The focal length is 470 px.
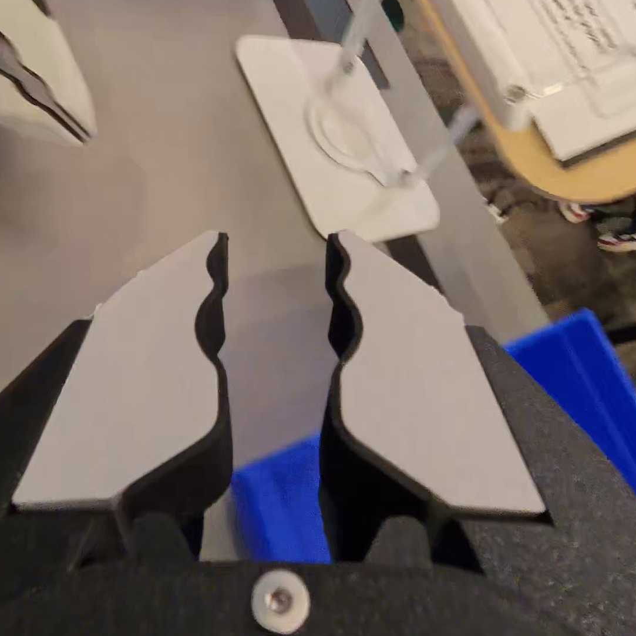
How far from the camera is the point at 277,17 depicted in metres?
0.47

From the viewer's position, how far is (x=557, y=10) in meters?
0.29

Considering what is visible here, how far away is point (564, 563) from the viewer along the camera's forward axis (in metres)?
0.06

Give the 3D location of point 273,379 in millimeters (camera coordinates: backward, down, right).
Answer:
(-335, 41, -33)

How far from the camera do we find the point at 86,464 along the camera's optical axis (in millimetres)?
66

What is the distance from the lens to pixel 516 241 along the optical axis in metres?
1.93

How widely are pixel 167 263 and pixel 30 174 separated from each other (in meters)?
0.24

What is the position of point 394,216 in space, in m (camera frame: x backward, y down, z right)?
(-0.456, -0.101, 0.071)

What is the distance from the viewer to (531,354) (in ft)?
1.39

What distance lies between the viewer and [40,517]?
0.06 metres

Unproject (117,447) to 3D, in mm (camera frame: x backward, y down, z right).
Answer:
(-68, 18, -29)

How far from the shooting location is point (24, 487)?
6.2 centimetres

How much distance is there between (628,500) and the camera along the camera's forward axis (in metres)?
0.07
